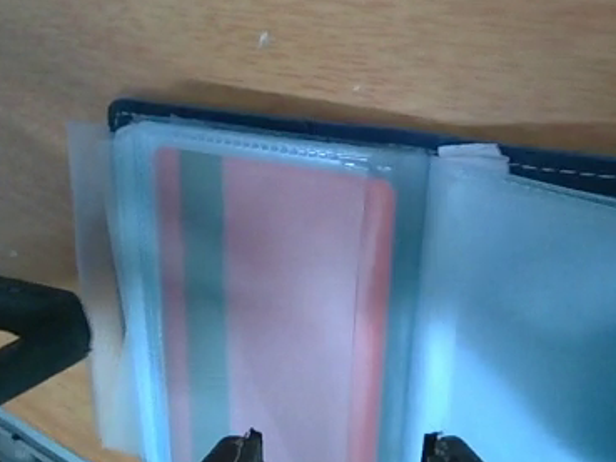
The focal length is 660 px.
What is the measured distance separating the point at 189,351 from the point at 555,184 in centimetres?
8.9

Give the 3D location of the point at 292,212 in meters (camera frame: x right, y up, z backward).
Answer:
(-0.003, 0.003, -0.126)

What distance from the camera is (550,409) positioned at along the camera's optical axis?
0.11m

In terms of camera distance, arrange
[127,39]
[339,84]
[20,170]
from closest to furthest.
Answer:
[339,84] < [127,39] < [20,170]

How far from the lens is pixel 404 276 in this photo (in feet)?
0.39

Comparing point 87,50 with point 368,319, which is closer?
point 368,319

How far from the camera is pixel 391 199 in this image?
4.56 inches

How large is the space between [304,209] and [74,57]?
3.24 inches

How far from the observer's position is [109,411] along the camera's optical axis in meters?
0.20

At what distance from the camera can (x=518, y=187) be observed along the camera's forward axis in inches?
4.22

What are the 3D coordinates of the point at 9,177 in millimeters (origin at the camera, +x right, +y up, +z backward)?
(-88, 16, -197)

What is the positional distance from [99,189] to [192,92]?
0.04 m

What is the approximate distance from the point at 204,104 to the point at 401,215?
0.06 m

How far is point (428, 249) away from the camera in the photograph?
0.12 meters

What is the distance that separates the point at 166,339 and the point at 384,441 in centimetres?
5.7

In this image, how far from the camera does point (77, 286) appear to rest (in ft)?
0.63

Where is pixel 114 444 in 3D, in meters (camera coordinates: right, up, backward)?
(-0.060, -0.067, -0.205)

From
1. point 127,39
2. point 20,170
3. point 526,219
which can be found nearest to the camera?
point 526,219

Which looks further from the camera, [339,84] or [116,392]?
[116,392]

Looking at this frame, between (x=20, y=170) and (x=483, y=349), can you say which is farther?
(x=20, y=170)

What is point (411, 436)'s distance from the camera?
12.7 cm

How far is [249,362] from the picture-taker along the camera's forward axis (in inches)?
5.59
